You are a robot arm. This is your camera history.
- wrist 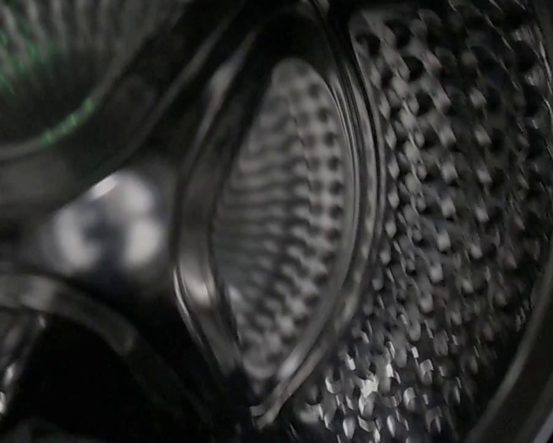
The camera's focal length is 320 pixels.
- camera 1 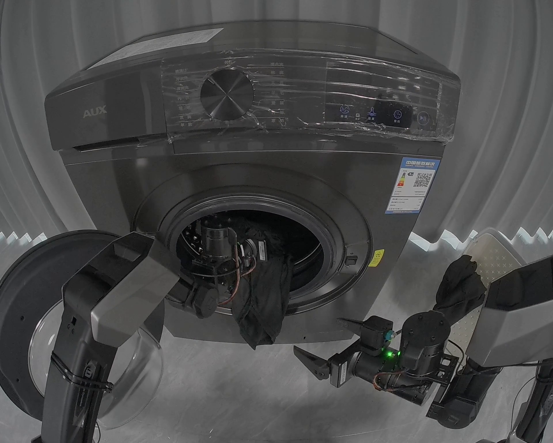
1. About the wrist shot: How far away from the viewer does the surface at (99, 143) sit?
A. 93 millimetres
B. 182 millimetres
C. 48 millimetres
B. 182 millimetres
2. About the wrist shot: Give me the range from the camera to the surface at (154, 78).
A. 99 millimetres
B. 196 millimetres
B. 196 millimetres
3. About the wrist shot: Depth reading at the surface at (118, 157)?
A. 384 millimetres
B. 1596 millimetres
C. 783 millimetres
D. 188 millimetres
D. 188 millimetres
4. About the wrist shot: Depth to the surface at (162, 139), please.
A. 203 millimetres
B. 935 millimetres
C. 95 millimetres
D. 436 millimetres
A. 203 millimetres
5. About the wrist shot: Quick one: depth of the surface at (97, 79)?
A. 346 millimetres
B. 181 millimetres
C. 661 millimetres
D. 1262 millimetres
B. 181 millimetres
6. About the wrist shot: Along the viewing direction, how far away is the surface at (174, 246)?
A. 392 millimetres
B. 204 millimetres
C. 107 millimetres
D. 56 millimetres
B. 204 millimetres
